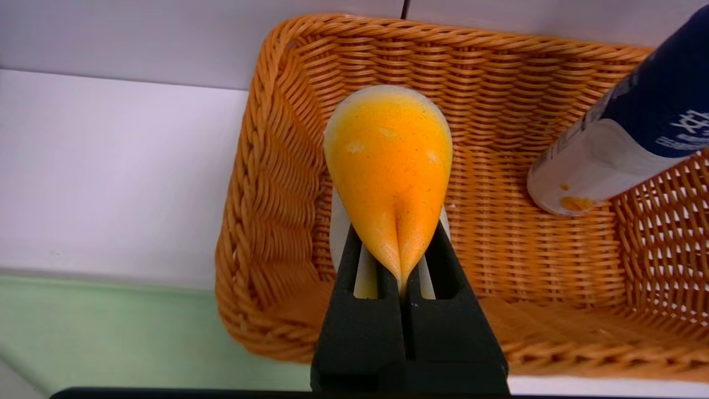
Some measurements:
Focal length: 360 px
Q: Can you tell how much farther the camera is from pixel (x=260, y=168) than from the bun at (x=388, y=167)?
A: 3.7in
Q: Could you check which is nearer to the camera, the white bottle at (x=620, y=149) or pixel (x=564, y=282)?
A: the white bottle at (x=620, y=149)
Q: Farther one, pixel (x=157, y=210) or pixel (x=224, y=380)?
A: pixel (x=157, y=210)
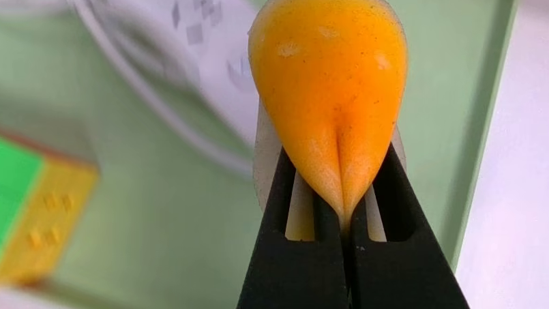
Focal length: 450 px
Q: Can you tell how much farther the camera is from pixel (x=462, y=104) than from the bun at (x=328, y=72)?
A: 5.8in
